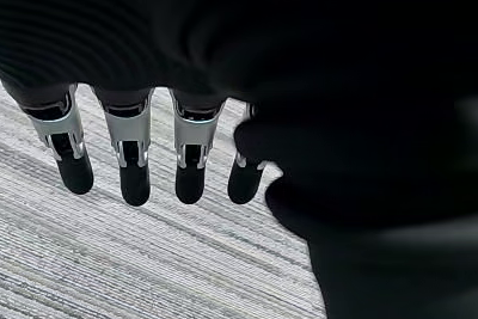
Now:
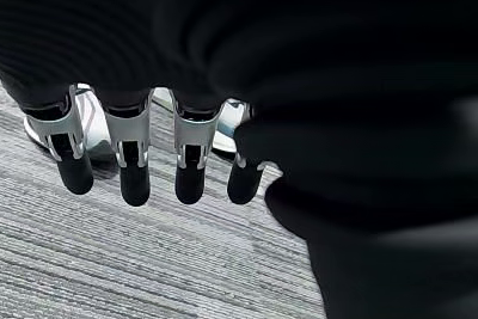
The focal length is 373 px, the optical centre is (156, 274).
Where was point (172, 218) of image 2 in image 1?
[237, 301]
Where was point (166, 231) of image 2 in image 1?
[231, 316]
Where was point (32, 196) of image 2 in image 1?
[110, 277]
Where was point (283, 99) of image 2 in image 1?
on the gripper
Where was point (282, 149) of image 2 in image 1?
on the gripper
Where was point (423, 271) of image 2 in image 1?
on the gripper
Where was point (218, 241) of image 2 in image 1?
out of view
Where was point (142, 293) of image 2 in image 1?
out of view
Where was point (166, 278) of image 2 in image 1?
out of view
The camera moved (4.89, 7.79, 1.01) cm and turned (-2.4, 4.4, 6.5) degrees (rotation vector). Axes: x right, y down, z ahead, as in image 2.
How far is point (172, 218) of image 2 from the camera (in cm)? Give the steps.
In image 1: (237, 301)
Lens distortion: small
Without the rotation = (237, 301) rotated by (2.4, -4.4, -6.5) degrees = (209, 278)
Disparity in y = 278 - 218 = 60 px
Pixels from centre = 278 - 274 = 4 px
Depth = (focal length × move down - pixels from centre × move ahead) / disparity = (373 × 7.79 - 4 × 1.01) / 60 = (2905.67 - 4.04) / 60 = 2901.63 / 60 = 48.4 cm
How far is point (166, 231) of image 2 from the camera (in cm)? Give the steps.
In image 1: (231, 316)
Lens distortion: small
Without the rotation = (231, 316) rotated by (2.4, -4.4, -6.5) degrees = (205, 293)
Disparity in y = 293 - 231 = 62 px
Pixels from centre = 293 - 274 = 19 px
Depth = (focal length × move down - pixels from centre × move ahead) / disparity = (373 × 7.79 - 19 × 1.01) / 62 = (2905.67 - 19.19) / 62 = 2886.48 / 62 = 46.6 cm
